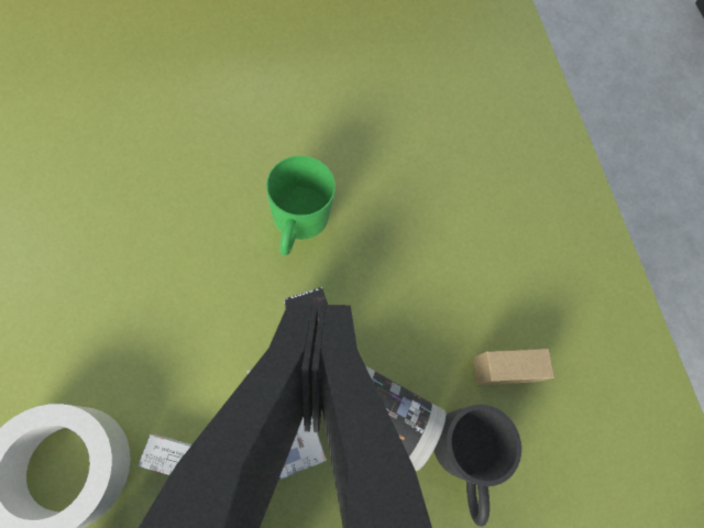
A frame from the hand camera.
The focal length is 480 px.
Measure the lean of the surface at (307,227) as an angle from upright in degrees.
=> 2
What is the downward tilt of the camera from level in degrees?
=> 70
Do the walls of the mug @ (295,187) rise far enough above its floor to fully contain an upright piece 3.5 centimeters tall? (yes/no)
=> Yes.
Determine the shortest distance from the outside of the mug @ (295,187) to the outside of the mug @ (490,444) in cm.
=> 23.5
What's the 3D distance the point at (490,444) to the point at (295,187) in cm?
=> 36.0
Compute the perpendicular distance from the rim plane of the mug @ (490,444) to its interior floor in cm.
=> 5.5
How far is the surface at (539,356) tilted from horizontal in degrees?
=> 0
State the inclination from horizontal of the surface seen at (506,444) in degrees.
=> 89
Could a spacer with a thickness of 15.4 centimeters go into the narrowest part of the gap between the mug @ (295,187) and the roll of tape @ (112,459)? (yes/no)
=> Yes.
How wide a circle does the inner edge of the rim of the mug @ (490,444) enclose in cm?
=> 6.3
